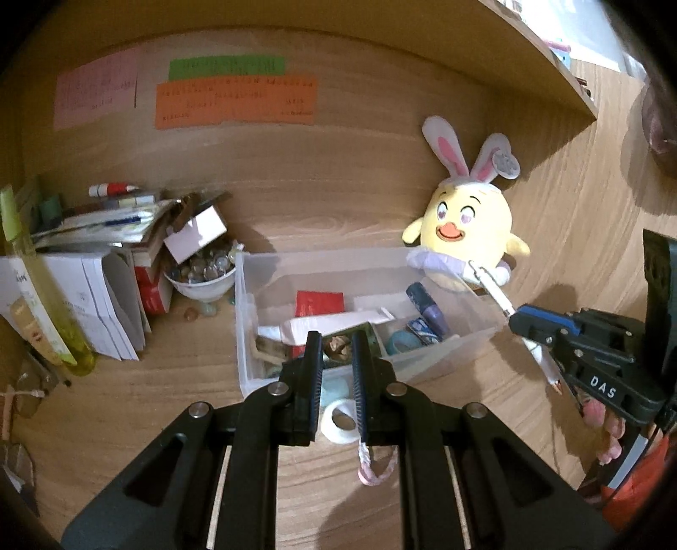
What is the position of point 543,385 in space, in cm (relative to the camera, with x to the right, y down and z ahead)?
(28.4, 15.5, 25.1)

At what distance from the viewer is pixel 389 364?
0.094 meters

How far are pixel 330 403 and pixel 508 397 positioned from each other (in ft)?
0.722

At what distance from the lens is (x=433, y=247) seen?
1.224 feet

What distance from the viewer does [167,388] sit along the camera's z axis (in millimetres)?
202

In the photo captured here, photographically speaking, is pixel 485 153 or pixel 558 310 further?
pixel 485 153

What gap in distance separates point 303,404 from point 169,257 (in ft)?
0.915

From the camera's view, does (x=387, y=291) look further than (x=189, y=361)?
Yes

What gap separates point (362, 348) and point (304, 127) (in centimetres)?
30.4

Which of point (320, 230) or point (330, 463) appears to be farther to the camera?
point (320, 230)

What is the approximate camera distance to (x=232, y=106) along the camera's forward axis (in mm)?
252

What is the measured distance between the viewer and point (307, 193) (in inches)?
14.19

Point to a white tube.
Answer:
[334,324]

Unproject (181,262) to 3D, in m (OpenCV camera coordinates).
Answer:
(-0.183, -0.013, 0.265)

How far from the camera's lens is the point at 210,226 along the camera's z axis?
0.263 metres

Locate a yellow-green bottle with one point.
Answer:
(47, 296)

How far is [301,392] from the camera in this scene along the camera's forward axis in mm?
79

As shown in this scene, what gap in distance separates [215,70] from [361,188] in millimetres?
275

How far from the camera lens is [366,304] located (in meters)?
0.351
